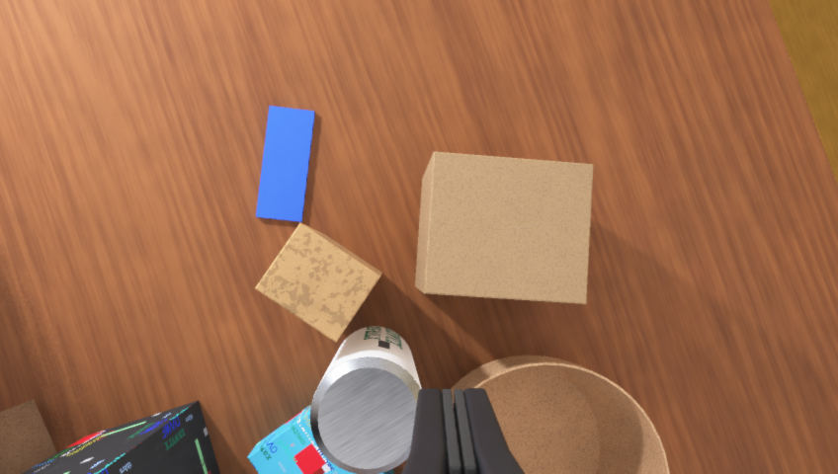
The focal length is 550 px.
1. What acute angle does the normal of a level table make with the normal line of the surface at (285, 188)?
0°
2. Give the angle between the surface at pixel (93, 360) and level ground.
0°
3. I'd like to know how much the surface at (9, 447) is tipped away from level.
90°
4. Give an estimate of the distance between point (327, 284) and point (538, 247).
113 mm
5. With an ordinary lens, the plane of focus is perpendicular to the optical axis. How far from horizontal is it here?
4°
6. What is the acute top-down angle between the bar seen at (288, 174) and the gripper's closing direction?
84°
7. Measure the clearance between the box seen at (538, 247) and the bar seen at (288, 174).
80 mm
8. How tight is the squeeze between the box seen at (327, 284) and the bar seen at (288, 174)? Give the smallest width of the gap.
19 mm
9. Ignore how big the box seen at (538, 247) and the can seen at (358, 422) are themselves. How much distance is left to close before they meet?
34 mm
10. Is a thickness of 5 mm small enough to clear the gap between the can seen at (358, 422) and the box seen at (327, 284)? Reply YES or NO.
YES
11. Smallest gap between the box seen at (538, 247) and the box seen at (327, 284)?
23 mm
